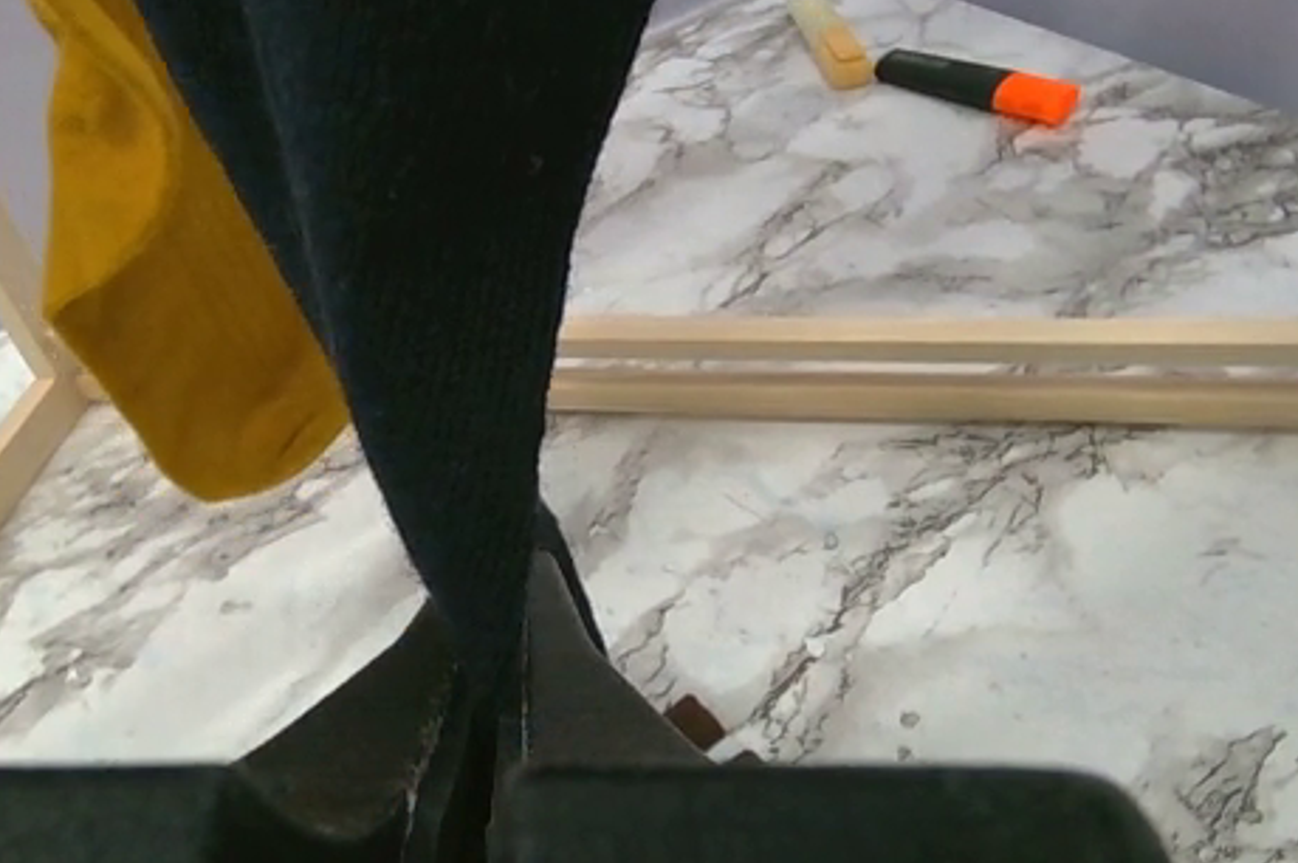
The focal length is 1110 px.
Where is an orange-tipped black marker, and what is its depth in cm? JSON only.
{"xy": [1022, 97], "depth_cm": 54.9}
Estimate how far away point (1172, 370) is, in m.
0.385
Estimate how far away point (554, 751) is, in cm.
8.1
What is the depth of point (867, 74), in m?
0.604
